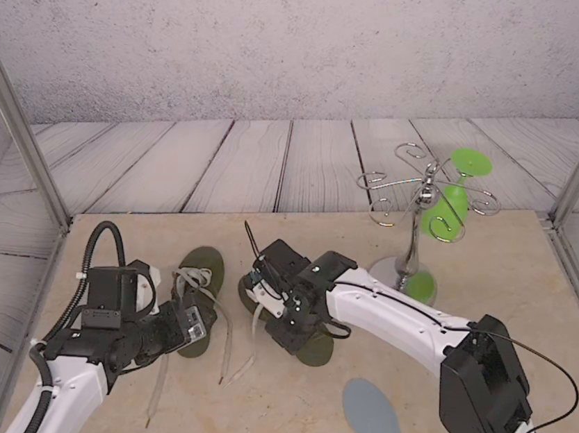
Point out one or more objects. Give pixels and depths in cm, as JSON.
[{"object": "grey insole left one", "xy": [374, 420], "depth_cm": 92.2}, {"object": "chrome metal stand", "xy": [419, 184], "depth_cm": 88.3}]
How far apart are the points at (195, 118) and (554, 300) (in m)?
0.831
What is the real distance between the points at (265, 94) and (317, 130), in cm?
13.8
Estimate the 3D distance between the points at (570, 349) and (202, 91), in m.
0.871
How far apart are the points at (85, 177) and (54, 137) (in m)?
0.114
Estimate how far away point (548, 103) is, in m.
1.051
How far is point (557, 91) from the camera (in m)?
1.031
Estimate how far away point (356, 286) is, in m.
0.662
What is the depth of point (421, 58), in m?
0.984
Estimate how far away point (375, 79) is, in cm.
101.5
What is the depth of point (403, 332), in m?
0.604
